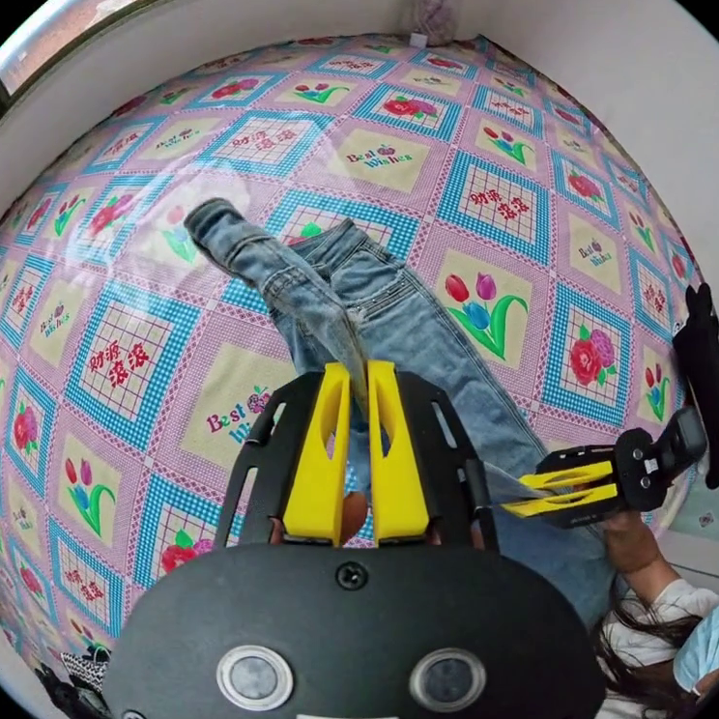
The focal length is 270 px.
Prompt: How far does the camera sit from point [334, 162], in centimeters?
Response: 44.9cm.

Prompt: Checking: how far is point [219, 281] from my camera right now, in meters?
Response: 0.387m.

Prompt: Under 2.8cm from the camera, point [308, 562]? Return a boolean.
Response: False

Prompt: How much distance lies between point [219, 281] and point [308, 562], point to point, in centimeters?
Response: 43.3cm.

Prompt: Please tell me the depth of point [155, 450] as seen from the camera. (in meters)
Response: 0.332m.

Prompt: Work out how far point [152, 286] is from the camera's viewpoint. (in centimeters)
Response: 37.7cm.

